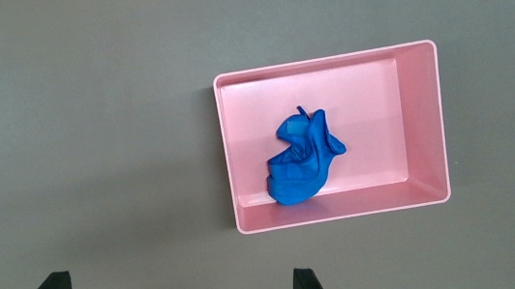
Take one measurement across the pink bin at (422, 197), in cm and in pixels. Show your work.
Physical size ≈ 33.1 cm
Opposite edges: (225, 155), (441, 120)
Apparent size = √((441 - 225)² + (155 - 120)²) = 219 px
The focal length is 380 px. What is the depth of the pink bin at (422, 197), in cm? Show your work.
Distance from the camera = focal length × physical size / apparent size = 380 × 33.1 / 219 = 57.4 cm
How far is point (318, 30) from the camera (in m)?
0.62
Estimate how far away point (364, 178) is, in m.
0.64
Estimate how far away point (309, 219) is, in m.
0.57
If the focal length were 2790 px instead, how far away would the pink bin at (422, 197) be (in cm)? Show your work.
Distance from the camera = focal length × physical size / apparent size = 2790 × 33.1 / 219 = 421.7 cm
